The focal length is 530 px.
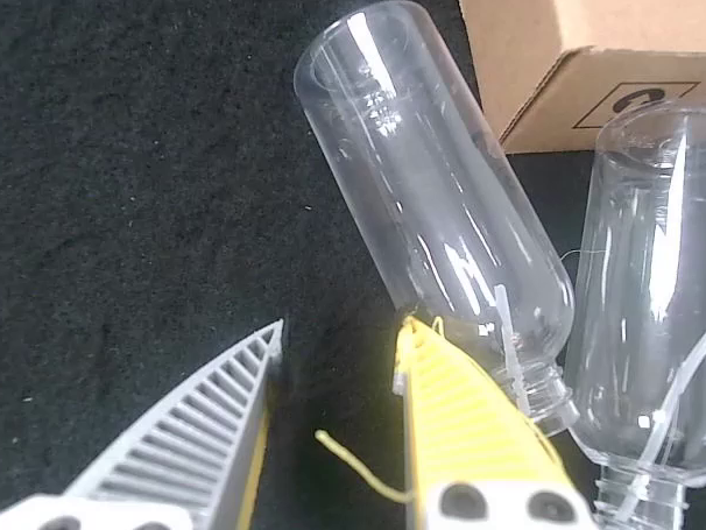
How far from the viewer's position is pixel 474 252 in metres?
0.13

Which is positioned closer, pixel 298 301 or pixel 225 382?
pixel 225 382

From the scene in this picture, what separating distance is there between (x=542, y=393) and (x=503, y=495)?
60mm

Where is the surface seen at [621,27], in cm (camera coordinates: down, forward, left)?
(-5.9, 13.3, -6.7)

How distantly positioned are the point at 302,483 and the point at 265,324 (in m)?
0.05

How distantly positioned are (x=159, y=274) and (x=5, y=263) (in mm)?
45

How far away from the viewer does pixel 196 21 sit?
0.615 ft

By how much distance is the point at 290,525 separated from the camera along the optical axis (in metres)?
0.15

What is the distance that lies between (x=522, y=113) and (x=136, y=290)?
0.13 metres

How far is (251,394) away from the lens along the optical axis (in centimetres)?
11.4

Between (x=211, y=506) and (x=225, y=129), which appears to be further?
(x=225, y=129)

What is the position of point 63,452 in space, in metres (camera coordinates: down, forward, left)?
(0.052, 0.148, 0.081)

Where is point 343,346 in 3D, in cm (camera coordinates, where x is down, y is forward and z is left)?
(2.5, 16.1, 0.3)

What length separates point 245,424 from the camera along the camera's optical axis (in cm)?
10.7

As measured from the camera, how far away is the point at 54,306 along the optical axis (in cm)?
15.5

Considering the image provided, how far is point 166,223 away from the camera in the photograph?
0.543 ft

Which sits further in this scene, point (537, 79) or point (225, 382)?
point (537, 79)

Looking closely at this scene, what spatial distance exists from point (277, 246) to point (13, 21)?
12.3cm

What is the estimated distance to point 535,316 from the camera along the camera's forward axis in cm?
13.0

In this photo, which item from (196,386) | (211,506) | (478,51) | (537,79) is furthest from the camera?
(478,51)

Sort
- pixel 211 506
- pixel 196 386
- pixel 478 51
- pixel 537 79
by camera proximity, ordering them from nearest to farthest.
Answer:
pixel 211 506 → pixel 196 386 → pixel 537 79 → pixel 478 51

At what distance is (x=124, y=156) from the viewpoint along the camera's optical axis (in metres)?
0.17

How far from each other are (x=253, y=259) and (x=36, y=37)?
0.358 ft
